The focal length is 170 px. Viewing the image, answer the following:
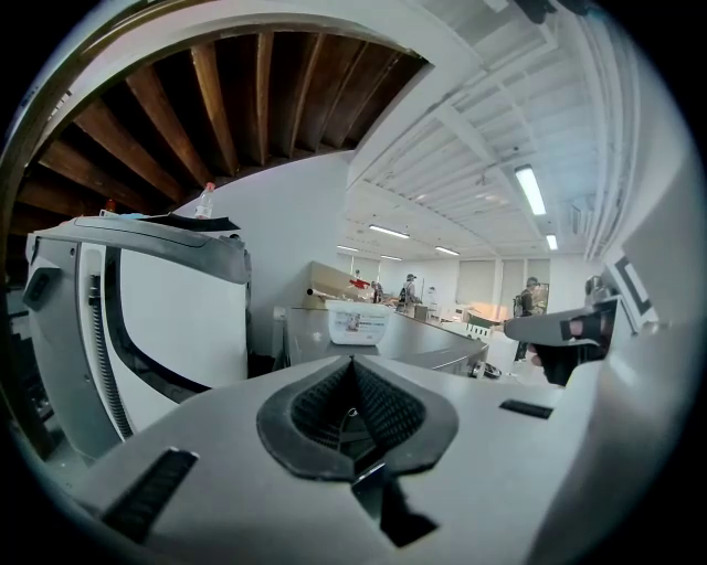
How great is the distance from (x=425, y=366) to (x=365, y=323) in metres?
0.162

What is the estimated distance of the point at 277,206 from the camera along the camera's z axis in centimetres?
137.8

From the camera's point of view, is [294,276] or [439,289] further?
[439,289]

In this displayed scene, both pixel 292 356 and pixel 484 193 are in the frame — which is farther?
pixel 484 193

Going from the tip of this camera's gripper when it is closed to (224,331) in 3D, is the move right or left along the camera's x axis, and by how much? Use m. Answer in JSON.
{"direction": "left", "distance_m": 0.292}

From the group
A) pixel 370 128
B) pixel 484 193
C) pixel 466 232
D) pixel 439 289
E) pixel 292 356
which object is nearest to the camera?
pixel 292 356

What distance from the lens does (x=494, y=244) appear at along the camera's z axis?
4062 millimetres

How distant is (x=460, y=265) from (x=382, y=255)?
103.85 inches

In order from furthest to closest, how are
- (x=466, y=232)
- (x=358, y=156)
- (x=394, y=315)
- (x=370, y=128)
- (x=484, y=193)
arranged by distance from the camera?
(x=466, y=232) > (x=484, y=193) > (x=358, y=156) > (x=370, y=128) > (x=394, y=315)

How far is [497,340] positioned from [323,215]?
325.0cm

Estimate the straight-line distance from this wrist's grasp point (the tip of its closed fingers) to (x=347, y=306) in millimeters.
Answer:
260

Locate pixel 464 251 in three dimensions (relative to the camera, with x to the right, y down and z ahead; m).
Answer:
(3.417, -0.821, 4.440)

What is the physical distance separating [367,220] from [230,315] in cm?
388.1

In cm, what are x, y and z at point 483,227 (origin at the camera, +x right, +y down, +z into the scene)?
(308.2, -117.9, 321.2)

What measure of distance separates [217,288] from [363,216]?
3743 millimetres

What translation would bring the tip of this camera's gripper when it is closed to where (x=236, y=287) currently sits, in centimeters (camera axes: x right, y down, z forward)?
(-28.7, -3.0, 25.0)

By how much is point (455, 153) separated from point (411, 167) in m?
0.599

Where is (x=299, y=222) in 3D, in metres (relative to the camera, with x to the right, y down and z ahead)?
(-0.490, -0.532, 1.503)

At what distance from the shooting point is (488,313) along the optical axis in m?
4.135

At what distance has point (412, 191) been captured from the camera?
2.501 metres

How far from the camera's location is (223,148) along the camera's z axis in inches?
30.73

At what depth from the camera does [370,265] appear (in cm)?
485.6

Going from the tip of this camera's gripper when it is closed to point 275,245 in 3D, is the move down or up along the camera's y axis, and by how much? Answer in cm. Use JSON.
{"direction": "up", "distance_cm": 34.9}

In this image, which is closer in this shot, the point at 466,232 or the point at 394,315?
the point at 394,315

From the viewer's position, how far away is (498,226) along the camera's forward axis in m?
2.933

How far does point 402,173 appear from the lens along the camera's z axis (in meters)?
2.091

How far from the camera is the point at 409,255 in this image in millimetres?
4960
